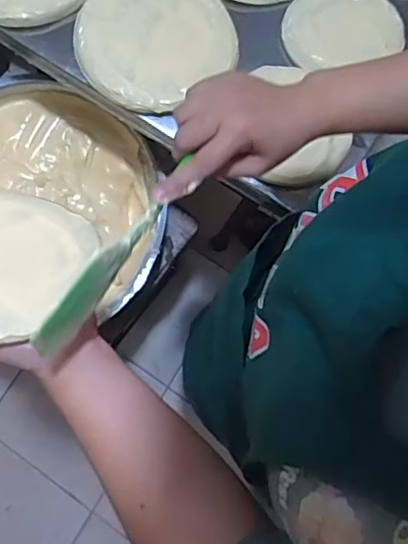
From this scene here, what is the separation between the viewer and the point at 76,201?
830 millimetres

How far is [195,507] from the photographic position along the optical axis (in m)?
0.388

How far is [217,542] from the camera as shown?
38.0cm

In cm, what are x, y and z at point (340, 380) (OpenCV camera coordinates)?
(6.5, 4.9, 29.6)

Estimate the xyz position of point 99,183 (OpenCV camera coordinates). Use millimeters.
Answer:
(-163, -139, 835)

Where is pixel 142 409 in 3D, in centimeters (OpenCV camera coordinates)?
(-4.6, 9.4, 41.5)

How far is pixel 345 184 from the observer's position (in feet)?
1.277

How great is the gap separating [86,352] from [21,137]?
1.684 feet

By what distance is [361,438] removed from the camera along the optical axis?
27.7 cm

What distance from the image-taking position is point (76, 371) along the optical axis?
16.14 inches

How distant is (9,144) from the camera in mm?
809

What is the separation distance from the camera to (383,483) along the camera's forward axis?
0.862ft

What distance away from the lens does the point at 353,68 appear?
425 mm

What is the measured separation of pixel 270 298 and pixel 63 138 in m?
0.562

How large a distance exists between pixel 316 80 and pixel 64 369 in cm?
28.5

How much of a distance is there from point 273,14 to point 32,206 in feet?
1.433

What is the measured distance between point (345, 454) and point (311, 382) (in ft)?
0.151

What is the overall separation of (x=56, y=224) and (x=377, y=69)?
0.922ft
